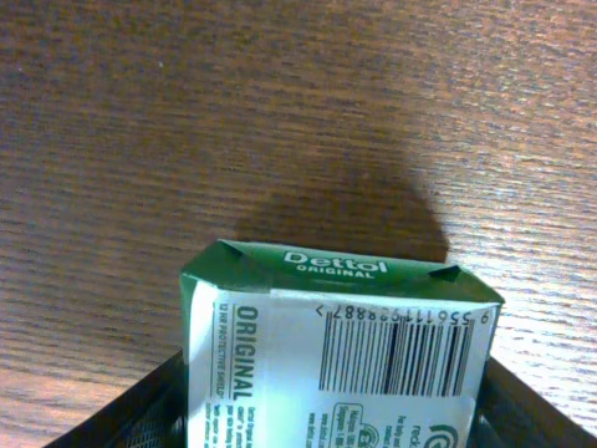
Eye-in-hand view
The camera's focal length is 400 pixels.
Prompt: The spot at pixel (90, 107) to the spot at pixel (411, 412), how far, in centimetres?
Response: 8.8

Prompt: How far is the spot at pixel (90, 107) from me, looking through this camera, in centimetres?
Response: 8.8

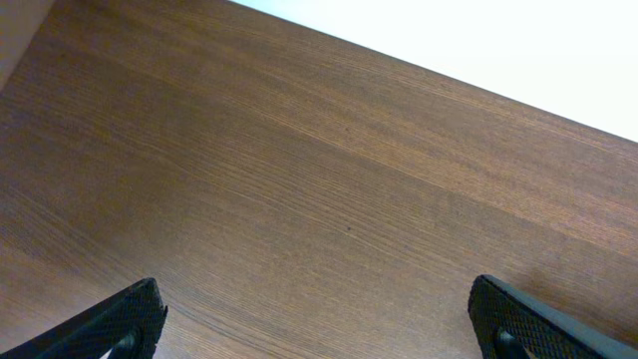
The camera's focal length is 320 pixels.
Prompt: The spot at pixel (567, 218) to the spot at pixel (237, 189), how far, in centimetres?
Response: 41.8

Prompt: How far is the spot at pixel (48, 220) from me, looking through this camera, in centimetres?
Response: 41.6

